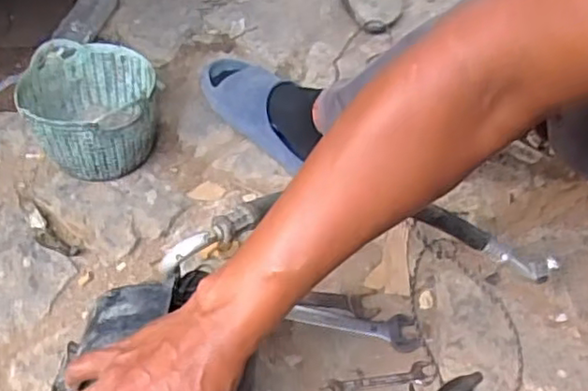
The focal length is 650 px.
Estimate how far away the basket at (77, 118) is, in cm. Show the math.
Edges: (14, 104), (157, 104)
Physical size ~ 20.9 cm
Size in the image = 157 - 14 = 143 px
Distance = focal length * physical size / size in the image = 650 * 20.9 / 143 = 95.0 cm
